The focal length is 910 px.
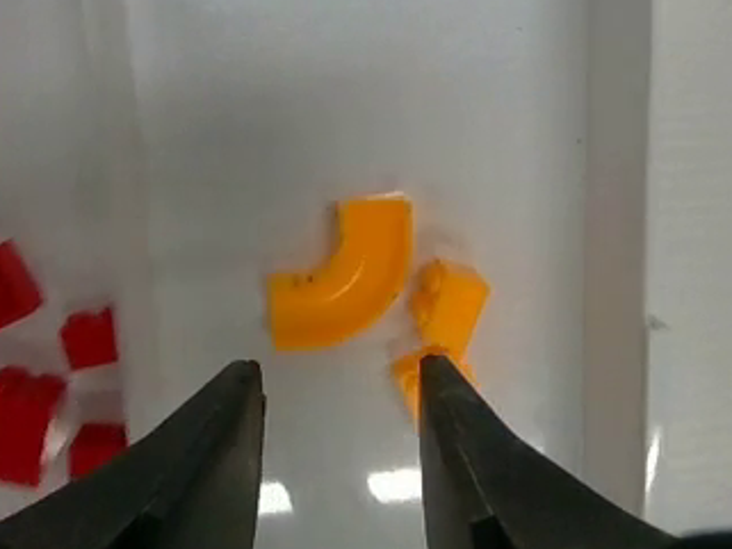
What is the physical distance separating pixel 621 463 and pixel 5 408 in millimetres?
141

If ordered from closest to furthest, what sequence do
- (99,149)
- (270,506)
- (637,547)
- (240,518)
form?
(637,547), (240,518), (99,149), (270,506)

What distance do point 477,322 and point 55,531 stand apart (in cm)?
13.1

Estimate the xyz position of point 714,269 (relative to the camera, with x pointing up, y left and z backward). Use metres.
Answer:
(0.001, -0.083, -0.214)

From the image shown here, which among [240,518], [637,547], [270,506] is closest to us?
[637,547]

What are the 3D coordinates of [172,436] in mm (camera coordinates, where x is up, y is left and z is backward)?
(-19, 23, -107)

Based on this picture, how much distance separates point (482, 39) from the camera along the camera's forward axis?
19.5 centimetres

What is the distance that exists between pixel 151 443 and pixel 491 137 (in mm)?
119

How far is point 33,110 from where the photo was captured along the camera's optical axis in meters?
0.19

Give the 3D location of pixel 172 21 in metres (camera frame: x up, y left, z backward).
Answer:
(0.053, 0.041, -0.189)

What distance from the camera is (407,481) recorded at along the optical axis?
0.22 m

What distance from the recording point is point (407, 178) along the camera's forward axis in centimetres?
20.1

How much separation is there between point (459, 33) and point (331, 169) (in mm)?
41

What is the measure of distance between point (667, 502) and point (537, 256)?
0.244ft

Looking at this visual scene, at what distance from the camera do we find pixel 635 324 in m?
0.21

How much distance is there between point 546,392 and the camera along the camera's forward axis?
0.708ft

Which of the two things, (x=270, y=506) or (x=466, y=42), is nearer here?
(x=466, y=42)

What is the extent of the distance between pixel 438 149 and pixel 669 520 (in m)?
0.11

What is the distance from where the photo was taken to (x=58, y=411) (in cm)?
19.9

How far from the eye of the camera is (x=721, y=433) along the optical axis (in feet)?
0.73

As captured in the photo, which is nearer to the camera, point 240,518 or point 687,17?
point 240,518

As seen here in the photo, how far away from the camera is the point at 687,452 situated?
0.736 feet

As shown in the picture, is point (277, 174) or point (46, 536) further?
point (277, 174)
